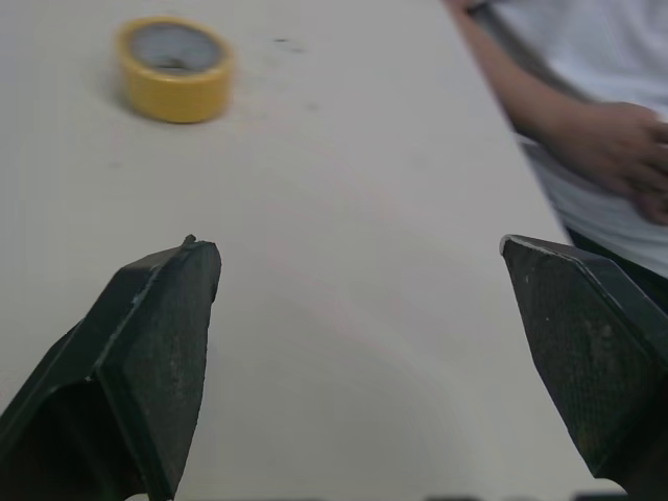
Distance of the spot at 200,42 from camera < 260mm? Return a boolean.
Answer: true
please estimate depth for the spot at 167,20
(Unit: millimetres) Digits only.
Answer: 192
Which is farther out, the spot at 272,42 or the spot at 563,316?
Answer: spot at 272,42
